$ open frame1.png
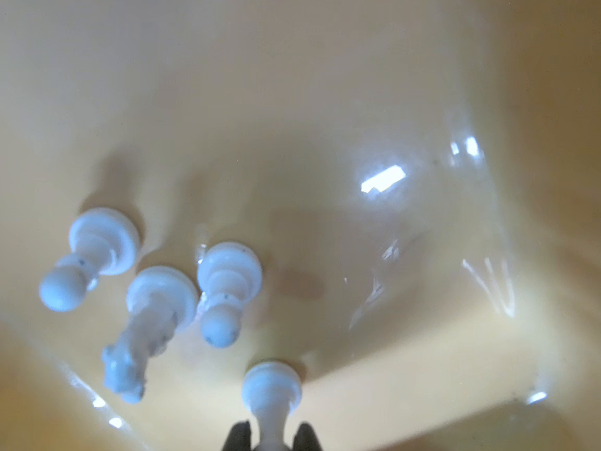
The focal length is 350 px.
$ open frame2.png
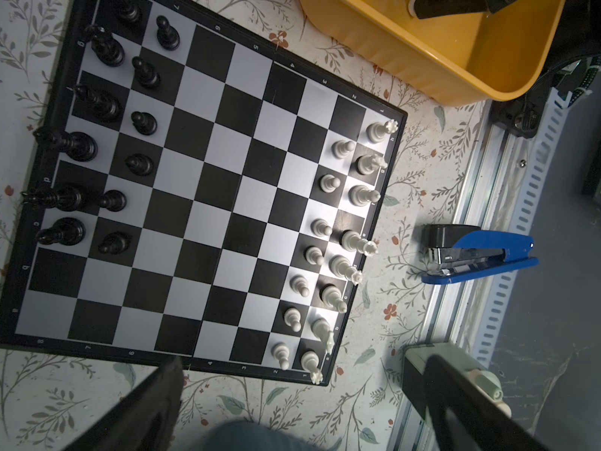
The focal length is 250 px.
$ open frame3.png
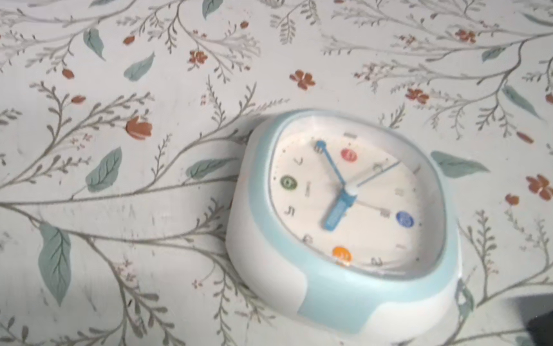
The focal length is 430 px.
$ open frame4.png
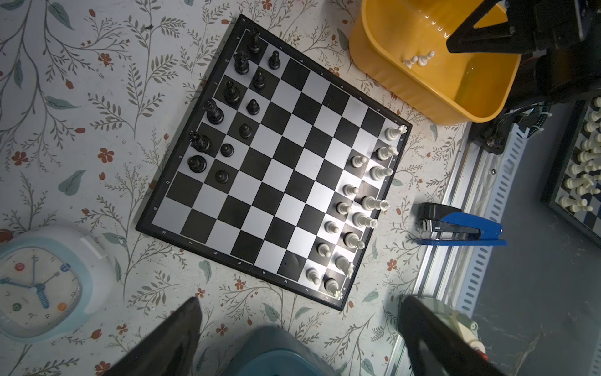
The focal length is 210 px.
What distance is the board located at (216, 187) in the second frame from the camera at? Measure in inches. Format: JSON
{"answer_in": 8.6}
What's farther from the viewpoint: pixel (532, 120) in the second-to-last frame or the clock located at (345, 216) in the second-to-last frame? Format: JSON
{"answer": "pixel (532, 120) in the second-to-last frame"}
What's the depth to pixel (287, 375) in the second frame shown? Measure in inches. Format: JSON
{"answer_in": 10.1}
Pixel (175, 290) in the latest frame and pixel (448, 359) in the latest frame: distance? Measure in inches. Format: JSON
{"answer_in": 11.7}
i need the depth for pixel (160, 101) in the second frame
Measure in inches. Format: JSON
{"answer_in": 7.9}
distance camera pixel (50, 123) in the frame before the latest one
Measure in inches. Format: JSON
{"answer_in": 8.8}
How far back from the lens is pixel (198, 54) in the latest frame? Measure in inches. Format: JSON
{"answer_in": 10.8}
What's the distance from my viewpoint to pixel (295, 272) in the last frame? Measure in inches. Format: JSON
{"answer_in": 11.2}
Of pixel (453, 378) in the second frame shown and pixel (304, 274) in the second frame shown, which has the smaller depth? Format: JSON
{"answer": "pixel (453, 378) in the second frame shown"}
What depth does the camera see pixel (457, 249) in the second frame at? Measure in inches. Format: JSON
{"answer_in": 11.1}
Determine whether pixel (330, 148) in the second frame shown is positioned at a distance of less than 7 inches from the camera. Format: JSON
{"answer": false}
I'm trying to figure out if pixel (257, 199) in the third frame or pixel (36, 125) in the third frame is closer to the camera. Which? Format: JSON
{"answer": "pixel (257, 199) in the third frame"}
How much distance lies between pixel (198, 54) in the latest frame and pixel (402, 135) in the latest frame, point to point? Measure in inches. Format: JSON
{"answer_in": 12.0}
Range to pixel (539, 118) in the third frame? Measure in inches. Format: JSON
{"answer_in": 13.3}
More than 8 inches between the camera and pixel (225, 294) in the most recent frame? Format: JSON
{"answer": true}
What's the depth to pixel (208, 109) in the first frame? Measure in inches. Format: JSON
{"answer_in": 2.9}
